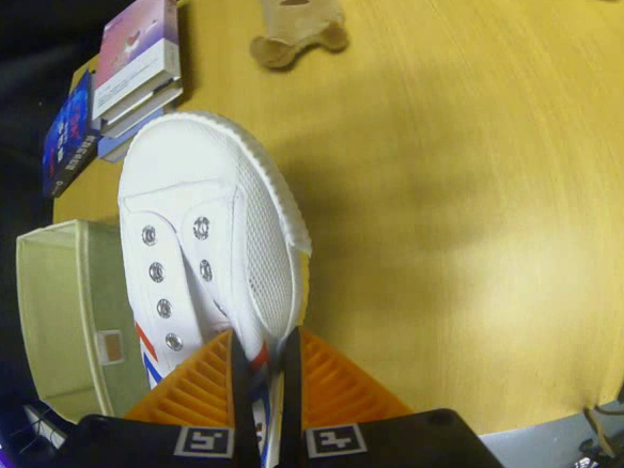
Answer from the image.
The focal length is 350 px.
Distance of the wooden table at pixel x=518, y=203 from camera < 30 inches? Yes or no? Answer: yes
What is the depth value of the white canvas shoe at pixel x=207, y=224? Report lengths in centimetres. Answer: 13.1 centimetres
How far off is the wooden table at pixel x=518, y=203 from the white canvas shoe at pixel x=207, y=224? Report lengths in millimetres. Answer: 267 millimetres
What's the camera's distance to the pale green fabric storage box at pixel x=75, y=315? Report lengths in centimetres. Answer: 41.8 centimetres
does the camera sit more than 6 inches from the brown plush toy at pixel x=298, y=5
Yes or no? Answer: yes
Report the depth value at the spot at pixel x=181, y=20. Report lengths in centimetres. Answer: 49.6 centimetres
